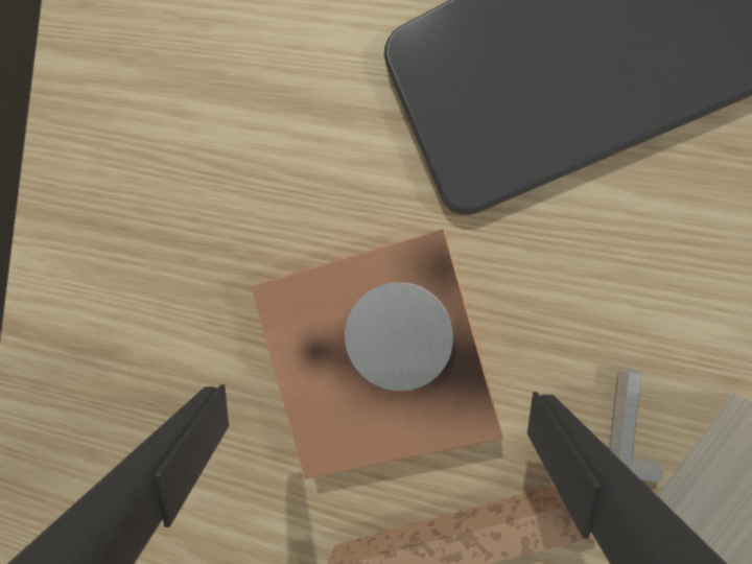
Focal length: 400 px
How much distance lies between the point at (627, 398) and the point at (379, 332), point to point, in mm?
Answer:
92 mm
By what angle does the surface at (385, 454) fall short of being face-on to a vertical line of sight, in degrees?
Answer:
0 degrees
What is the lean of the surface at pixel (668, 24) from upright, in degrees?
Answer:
90 degrees
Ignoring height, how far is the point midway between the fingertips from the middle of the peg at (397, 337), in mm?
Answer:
17 mm
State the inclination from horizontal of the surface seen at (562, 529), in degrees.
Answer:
0 degrees
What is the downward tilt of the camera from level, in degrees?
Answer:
80 degrees
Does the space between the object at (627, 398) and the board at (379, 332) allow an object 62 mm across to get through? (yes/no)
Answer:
No
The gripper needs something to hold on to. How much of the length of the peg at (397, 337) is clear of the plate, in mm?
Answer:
7 mm
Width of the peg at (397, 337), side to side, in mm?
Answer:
38 mm
